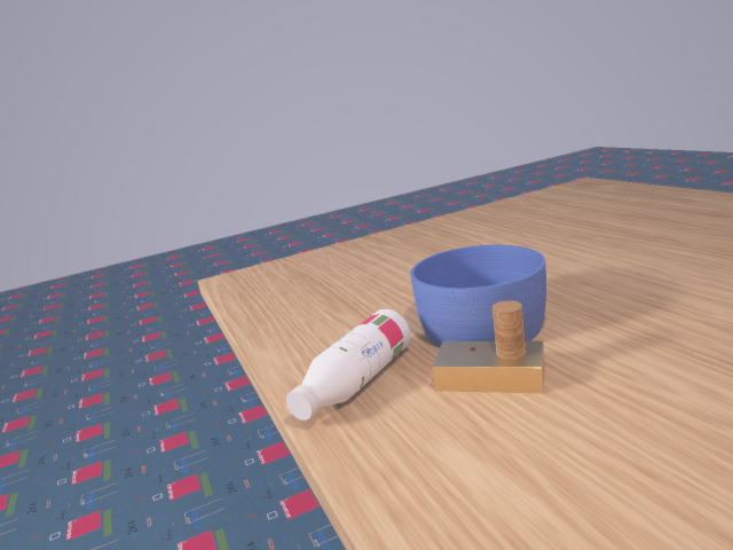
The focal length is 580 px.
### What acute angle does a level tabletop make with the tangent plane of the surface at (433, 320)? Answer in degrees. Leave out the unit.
84

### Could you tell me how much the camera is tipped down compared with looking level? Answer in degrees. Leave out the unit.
18

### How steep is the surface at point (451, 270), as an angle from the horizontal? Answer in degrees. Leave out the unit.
87

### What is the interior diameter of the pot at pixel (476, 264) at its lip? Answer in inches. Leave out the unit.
5.7

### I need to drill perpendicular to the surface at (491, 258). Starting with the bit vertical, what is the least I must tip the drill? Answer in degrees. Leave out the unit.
89

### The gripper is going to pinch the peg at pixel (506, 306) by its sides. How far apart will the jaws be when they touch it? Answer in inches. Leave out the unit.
1.1

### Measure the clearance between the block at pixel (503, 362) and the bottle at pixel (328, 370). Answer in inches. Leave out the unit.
1.8

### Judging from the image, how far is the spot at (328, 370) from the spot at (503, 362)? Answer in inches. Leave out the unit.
6.6

